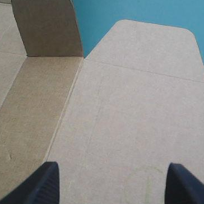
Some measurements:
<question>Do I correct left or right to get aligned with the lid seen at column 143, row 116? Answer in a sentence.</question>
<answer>Horizontally, the lid seen at column 143, row 116 is offset from the gripper to the right.</answer>
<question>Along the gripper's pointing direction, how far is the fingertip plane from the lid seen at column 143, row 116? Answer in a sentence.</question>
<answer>The gripper's remaining advance to be level with the lid seen at column 143, row 116 is 9.2 inches.</answer>
